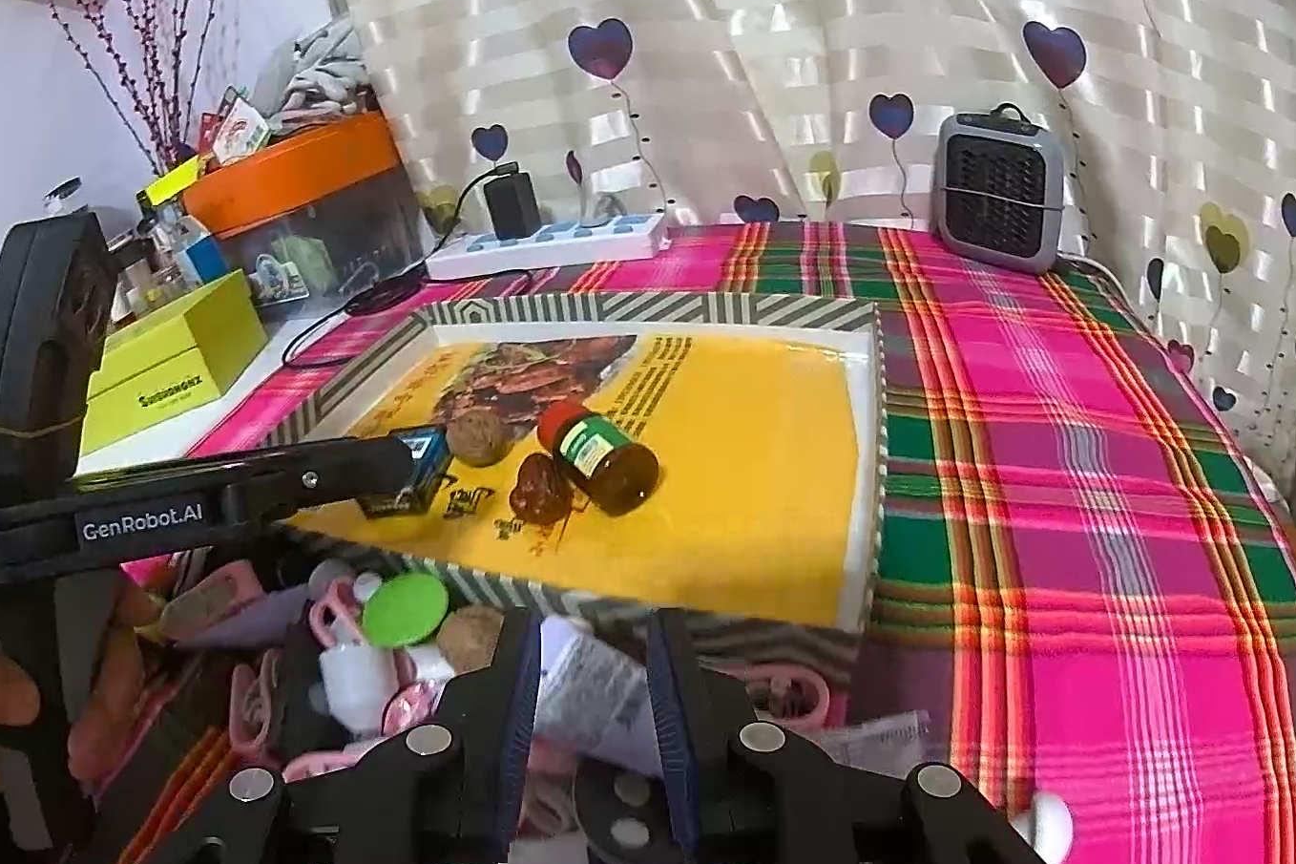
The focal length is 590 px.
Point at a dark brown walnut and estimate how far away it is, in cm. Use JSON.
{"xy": [541, 495], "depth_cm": 24.0}
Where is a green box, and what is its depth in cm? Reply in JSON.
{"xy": [180, 357], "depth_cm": 47.0}
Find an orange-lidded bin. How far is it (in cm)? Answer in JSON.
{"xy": [318, 215], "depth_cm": 55.6}
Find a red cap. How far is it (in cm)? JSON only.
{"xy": [562, 410], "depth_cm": 26.3}
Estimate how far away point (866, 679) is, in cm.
16.7
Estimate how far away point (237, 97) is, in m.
0.471
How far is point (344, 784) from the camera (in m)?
0.072
